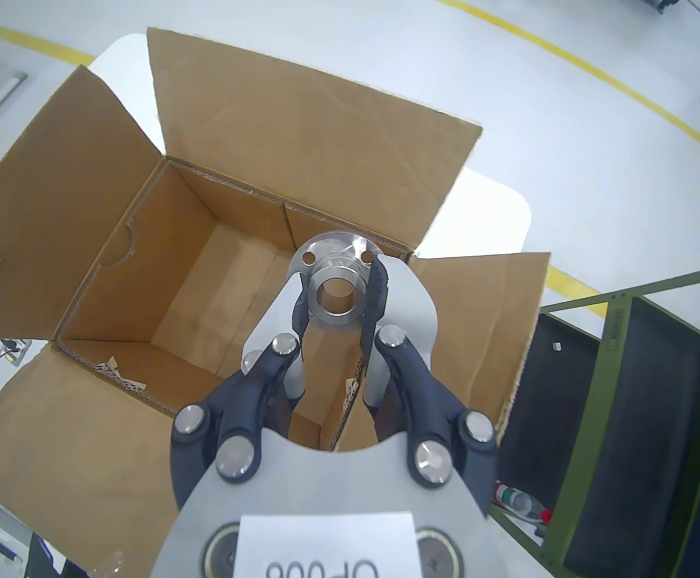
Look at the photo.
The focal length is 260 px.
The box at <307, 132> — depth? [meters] Approx. 0.23m.
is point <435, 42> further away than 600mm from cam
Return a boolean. True
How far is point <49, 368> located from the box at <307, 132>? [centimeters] Approx. 33cm.
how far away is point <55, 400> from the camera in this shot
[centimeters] Approx. 22cm.
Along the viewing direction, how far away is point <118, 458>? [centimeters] Approx. 21cm.
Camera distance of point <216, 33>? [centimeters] Approx. 127cm.
